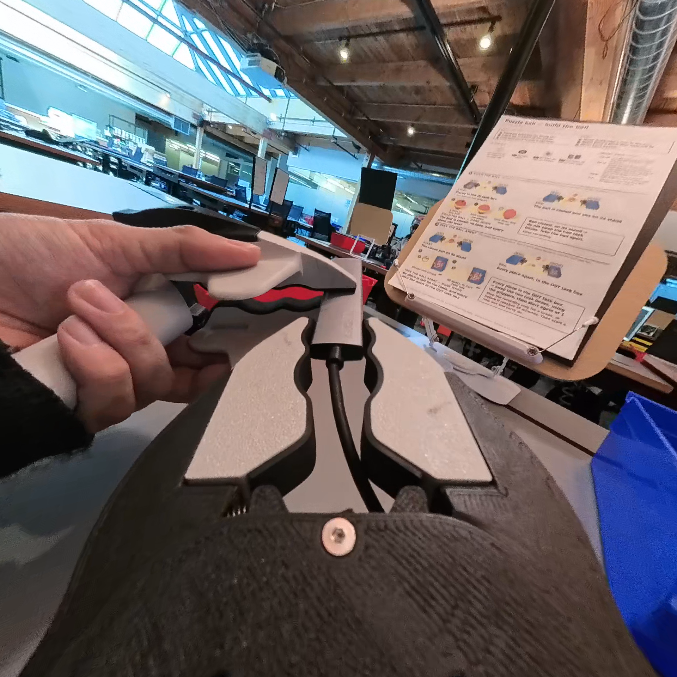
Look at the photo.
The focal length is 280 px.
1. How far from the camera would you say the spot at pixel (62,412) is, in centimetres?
9.7cm
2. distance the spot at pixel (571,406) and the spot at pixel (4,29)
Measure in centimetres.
798.3cm
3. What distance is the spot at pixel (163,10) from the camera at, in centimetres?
454.4cm
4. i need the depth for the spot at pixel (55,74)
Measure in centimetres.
455.8cm
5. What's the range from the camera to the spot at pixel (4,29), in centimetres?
402.7cm
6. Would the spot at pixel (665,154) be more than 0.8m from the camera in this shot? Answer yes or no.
no
